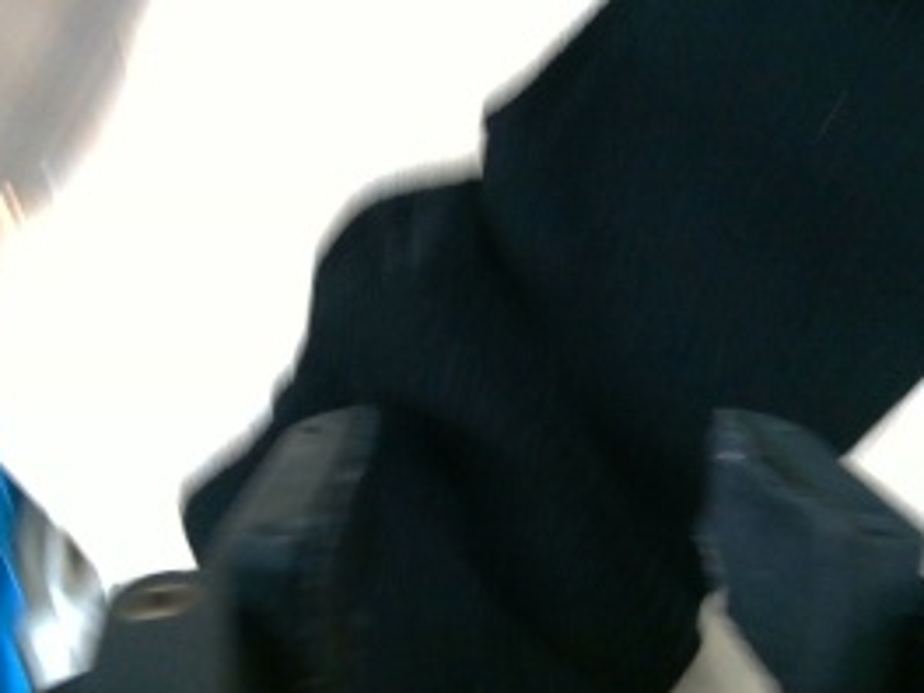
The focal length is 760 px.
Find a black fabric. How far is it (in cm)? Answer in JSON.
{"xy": [792, 176], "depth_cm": 12.0}
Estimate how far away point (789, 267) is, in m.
0.120
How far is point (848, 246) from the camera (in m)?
0.126
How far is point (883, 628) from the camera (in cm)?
6.7
